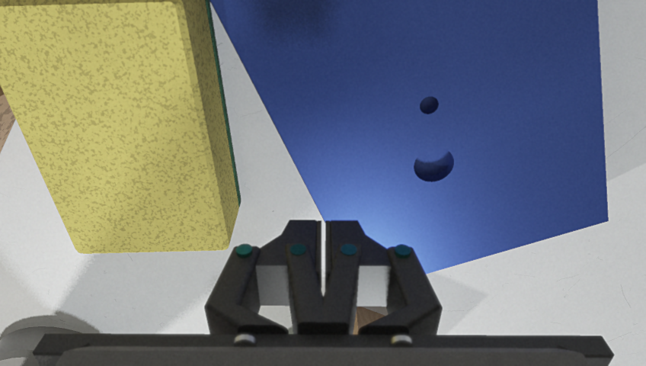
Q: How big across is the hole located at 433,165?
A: 1.7cm.
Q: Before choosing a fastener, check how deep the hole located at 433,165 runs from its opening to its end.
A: 0.5cm.
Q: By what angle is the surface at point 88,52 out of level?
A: 0°.
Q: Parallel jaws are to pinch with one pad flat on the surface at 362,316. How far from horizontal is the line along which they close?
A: 0°.
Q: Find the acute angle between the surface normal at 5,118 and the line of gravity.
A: 90°.
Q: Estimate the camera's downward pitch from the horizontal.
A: 57°.
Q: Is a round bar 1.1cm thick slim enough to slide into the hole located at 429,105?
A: No.
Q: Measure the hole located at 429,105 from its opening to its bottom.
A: 0.4cm.
